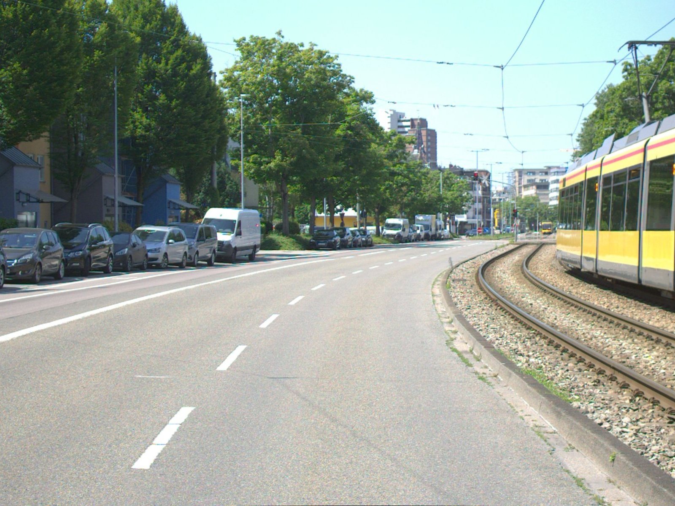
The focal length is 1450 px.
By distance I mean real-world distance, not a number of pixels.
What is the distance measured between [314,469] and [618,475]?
190 centimetres

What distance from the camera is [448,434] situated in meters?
10.7

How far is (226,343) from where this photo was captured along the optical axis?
18.2 m

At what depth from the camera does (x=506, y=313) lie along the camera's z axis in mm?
24773

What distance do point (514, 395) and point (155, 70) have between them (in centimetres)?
6088

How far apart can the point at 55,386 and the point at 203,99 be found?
61.1 meters

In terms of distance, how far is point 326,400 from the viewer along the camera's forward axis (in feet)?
41.5

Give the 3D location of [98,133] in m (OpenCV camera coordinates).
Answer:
(-10.43, -5.18, 63.21)

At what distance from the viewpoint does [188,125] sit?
7568 cm

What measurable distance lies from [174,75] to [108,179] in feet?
23.3

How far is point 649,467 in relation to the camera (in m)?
8.45

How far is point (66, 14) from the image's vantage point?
5281 centimetres

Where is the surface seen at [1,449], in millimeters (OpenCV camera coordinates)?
(-2233, 1299, 9647)

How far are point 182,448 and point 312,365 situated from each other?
231 inches

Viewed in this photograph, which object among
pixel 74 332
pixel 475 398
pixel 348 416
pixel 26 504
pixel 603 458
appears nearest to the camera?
pixel 26 504

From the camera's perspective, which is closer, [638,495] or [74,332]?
[638,495]

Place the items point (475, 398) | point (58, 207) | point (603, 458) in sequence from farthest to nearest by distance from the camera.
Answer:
point (58, 207), point (475, 398), point (603, 458)

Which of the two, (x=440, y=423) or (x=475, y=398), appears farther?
(x=475, y=398)

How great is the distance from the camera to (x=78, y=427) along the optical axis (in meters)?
10.8

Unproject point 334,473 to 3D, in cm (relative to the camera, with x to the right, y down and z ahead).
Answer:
(-2, 137, 901)

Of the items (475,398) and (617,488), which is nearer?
(617,488)

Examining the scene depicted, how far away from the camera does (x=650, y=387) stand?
13.1 m

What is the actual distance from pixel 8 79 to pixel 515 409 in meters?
42.0
